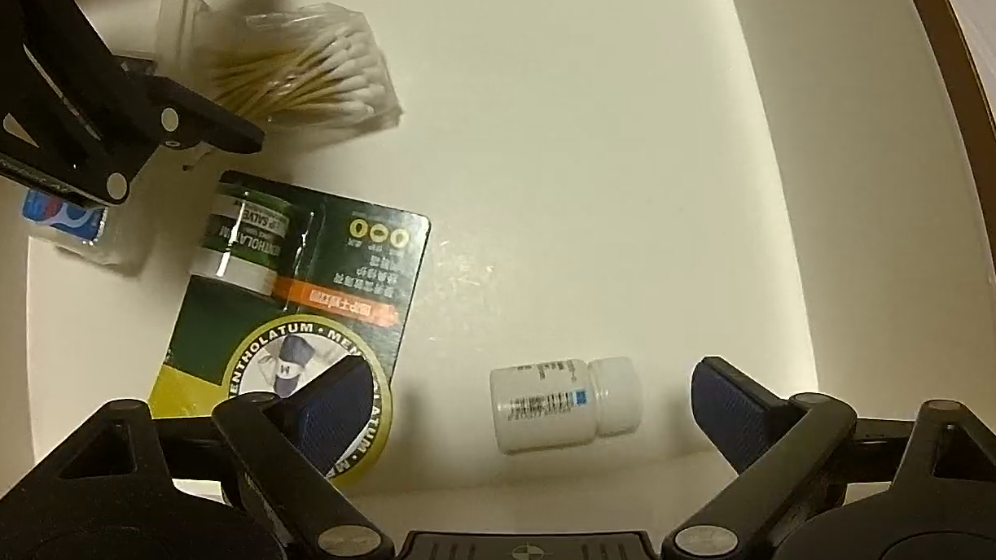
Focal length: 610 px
[request] If y grows downward from the top of the photo, does the green Mentholatum blister card at 340,290 have a bigger y than the white lid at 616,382?
[reply] no
[request] Which one, the white lid or the green Mentholatum blister card at 340,290, is not the rightmost of the two?
[reply] the green Mentholatum blister card
[request] Stitching this image onto the right end of a panorama, would the green Mentholatum blister card at 340,290 sit nearer the stitch line than the far edge?
[reply] yes
[request] If a horizontal line sweeps up the photo from its bottom edge, which would it touch first, the green Mentholatum blister card at 340,290 or the white lid?
[reply] the white lid
